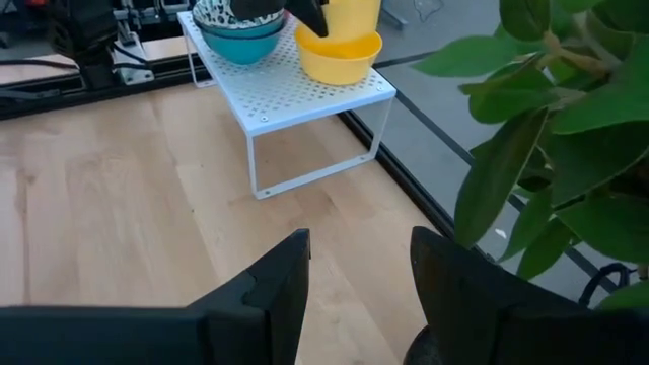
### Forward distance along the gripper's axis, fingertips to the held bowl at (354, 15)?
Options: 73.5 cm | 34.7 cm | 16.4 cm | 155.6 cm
34.7 cm

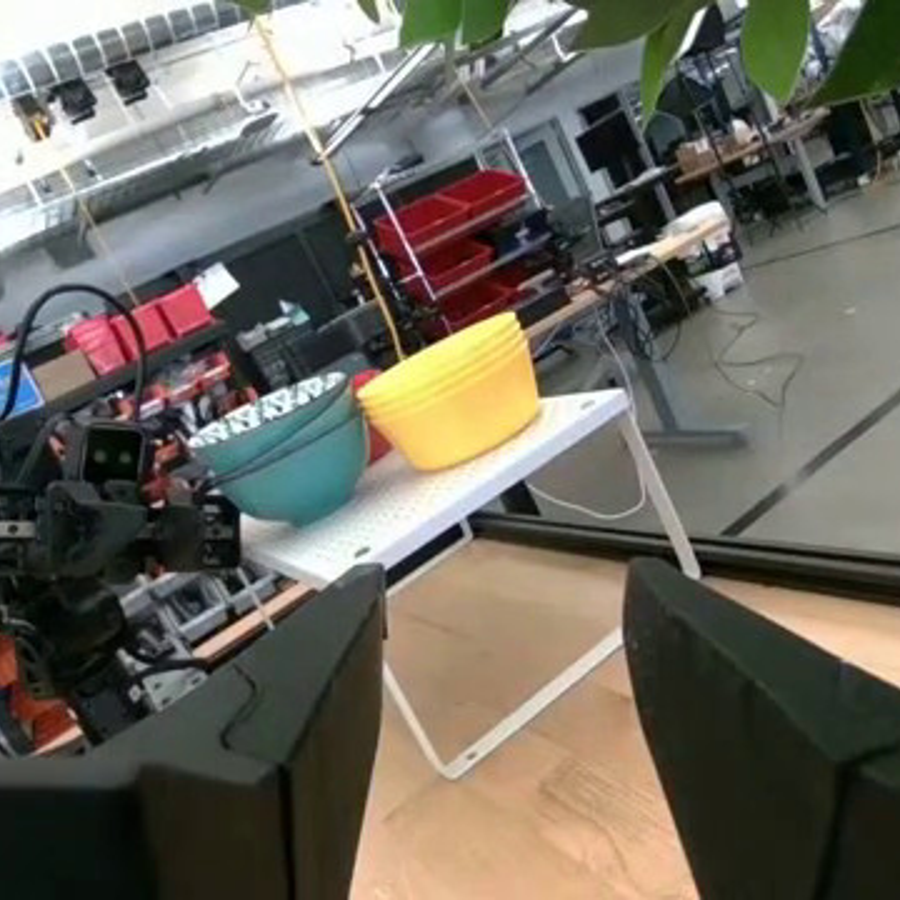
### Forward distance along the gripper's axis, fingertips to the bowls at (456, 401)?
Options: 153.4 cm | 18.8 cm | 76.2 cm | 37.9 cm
37.9 cm

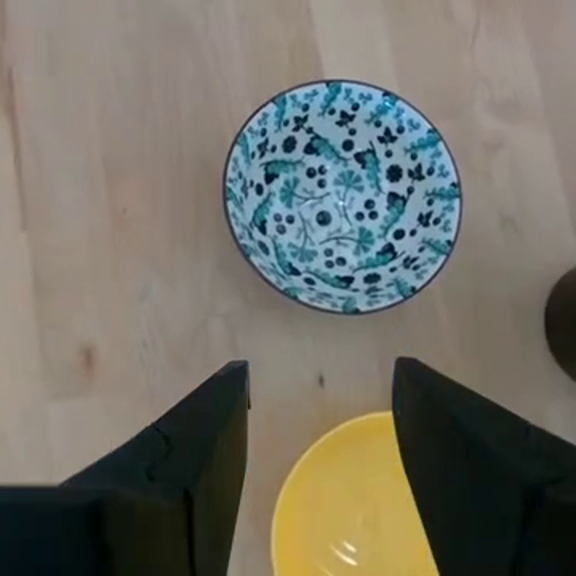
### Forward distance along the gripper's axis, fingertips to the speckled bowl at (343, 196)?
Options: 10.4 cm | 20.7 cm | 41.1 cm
20.7 cm

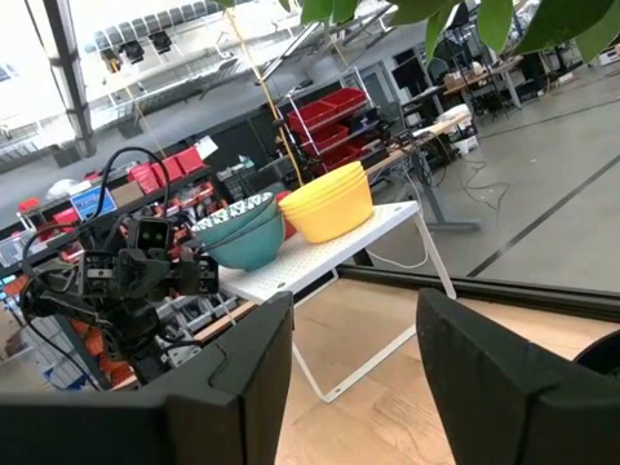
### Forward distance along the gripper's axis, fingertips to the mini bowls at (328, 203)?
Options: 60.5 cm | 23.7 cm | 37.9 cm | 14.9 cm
37.9 cm

